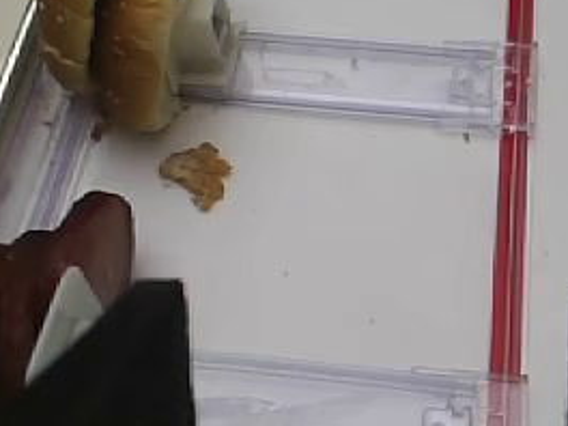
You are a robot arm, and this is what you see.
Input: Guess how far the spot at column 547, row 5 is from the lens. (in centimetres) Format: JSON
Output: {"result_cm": 40.7}
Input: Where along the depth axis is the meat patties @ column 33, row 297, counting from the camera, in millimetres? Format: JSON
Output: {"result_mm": 309}
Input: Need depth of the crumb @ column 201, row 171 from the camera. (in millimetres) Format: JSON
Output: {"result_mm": 385}
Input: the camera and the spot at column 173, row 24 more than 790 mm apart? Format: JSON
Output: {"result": false}
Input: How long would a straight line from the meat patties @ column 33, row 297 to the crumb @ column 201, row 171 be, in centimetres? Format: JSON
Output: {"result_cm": 9.4}
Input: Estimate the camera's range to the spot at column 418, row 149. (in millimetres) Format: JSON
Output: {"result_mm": 382}
